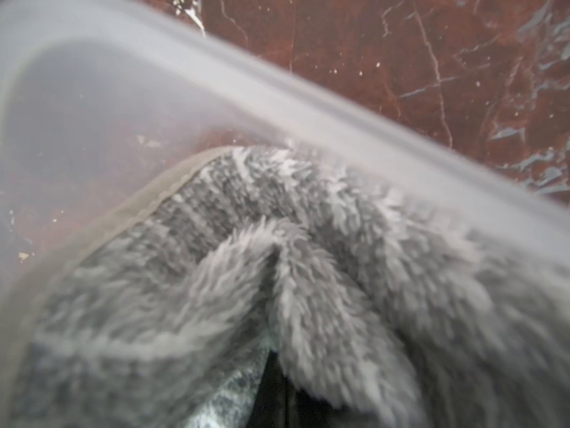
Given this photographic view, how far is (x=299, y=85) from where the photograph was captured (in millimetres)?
129

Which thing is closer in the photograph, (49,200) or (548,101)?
(548,101)

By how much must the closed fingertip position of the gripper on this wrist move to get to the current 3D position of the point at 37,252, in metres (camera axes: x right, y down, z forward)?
(-0.159, -0.028, 0.058)

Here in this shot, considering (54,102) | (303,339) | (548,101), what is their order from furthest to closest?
(54,102) > (548,101) > (303,339)

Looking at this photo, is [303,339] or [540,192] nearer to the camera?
[303,339]

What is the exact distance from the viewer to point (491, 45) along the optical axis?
12.0cm

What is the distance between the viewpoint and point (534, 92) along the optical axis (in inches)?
4.74

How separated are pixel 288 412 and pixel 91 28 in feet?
0.64

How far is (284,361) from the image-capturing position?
6.9 centimetres

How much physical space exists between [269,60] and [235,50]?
0.02 m

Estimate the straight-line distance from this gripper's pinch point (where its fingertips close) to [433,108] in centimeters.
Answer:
13.1

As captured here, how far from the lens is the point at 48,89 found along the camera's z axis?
0.460 feet

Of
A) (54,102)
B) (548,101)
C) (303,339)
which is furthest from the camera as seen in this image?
(54,102)

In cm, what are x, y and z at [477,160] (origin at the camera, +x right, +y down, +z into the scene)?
(10.1, -2.6, 12.6)

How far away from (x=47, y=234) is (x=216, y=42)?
152 millimetres

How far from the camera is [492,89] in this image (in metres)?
0.12

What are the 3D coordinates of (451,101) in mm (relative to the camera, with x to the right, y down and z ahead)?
(85, -53, 124)

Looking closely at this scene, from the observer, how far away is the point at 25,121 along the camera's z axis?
14.4 cm

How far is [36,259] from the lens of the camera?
0.15 m

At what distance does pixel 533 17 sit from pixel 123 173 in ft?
0.74

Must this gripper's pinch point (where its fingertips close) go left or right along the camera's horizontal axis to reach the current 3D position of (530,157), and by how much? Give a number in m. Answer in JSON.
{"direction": "right", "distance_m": 0.126}

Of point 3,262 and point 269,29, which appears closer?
point 269,29

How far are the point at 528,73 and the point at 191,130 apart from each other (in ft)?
0.58

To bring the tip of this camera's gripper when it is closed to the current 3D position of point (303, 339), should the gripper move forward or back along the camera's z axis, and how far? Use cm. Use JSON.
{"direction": "back", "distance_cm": 2.9}

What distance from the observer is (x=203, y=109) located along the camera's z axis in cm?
13.4

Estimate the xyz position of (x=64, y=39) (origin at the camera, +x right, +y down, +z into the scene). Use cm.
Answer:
(-12.6, -9.3, 13.6)

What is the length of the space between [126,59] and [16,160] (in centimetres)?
9.2
